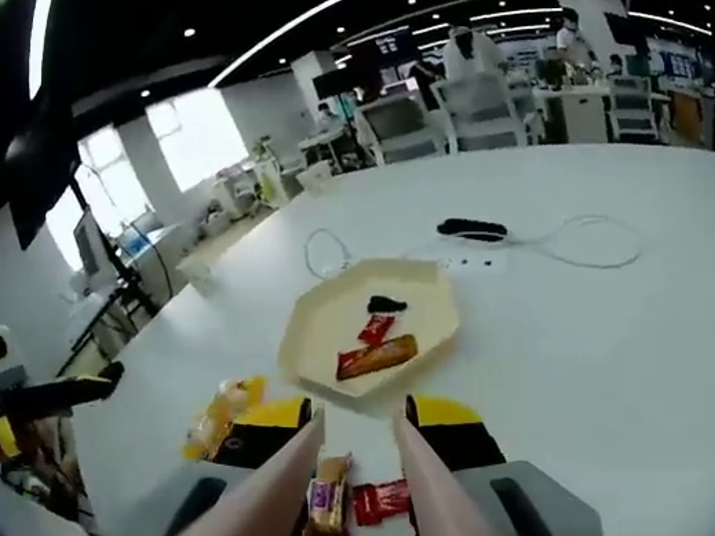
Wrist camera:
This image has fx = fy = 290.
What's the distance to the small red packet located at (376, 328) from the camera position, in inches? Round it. 12in.
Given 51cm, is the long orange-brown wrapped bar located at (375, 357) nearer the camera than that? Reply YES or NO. YES.
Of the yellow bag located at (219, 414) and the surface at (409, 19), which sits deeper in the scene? The surface at (409, 19).
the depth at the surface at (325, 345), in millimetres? 331mm.
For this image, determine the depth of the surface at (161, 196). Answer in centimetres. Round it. 387cm.
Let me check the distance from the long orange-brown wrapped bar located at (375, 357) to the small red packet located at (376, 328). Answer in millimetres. 41mm.
